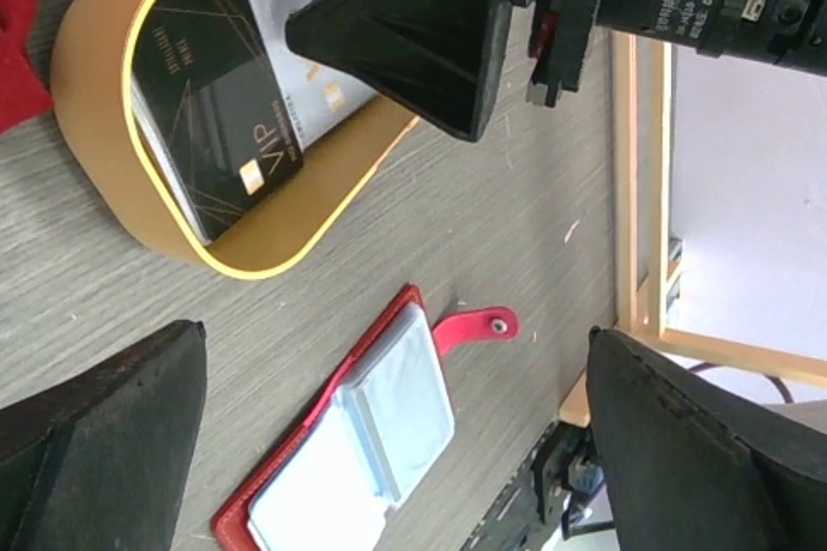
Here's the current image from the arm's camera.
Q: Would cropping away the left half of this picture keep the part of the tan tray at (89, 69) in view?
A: no
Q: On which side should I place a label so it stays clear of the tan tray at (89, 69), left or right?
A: right
